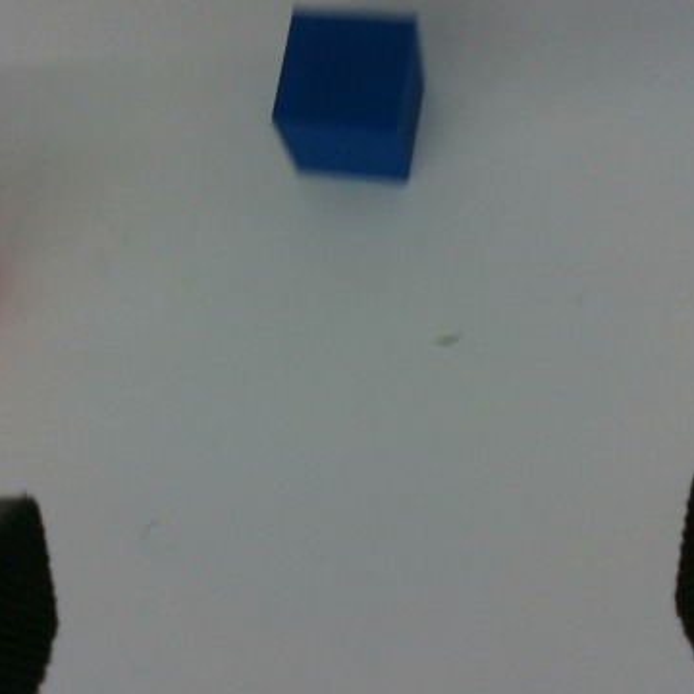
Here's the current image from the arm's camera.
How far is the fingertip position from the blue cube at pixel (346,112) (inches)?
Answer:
Measured from the fingertips, the blue cube at pixel (346,112) is 9.7 in away.
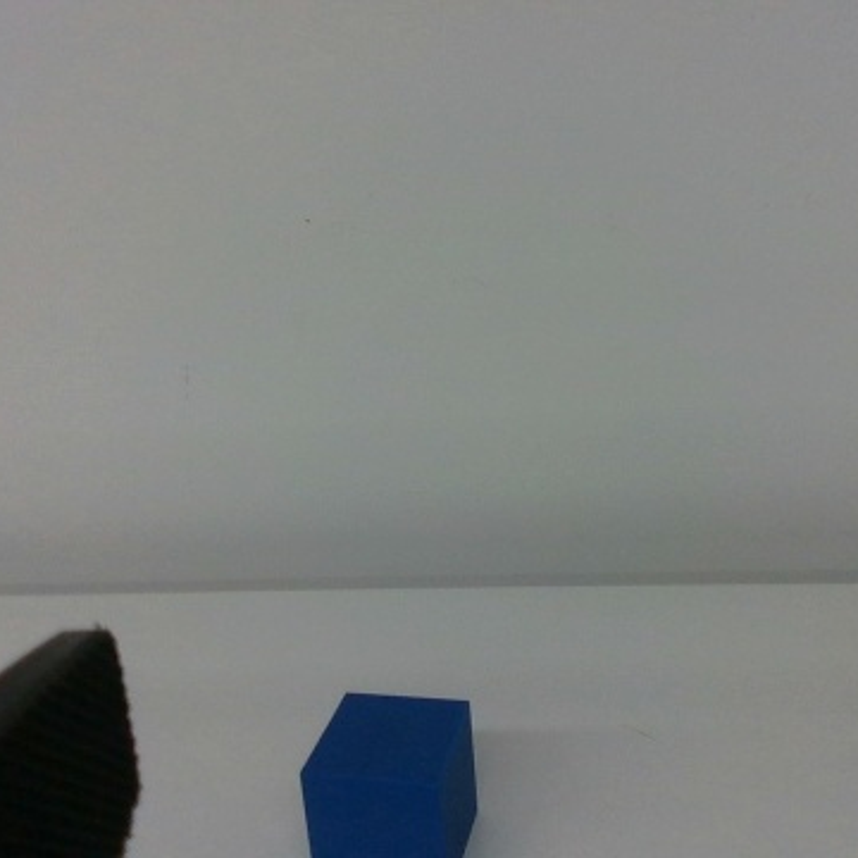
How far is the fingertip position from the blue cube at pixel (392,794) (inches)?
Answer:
Measured from the fingertips, the blue cube at pixel (392,794) is 10.8 in away.
